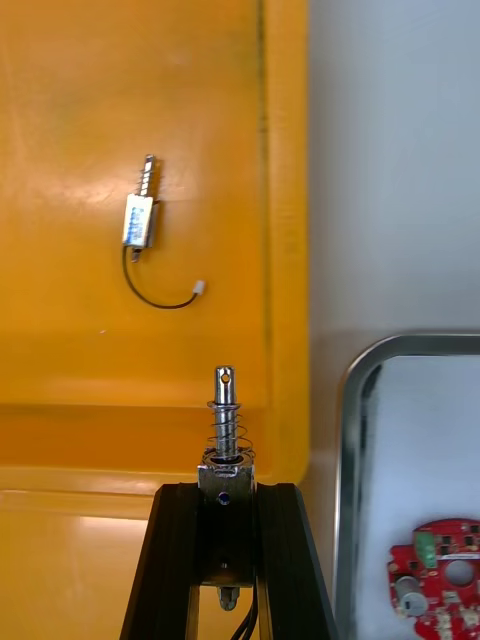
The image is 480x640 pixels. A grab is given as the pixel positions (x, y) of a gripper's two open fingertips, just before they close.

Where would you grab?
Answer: [[118, 197], [176, 207]]

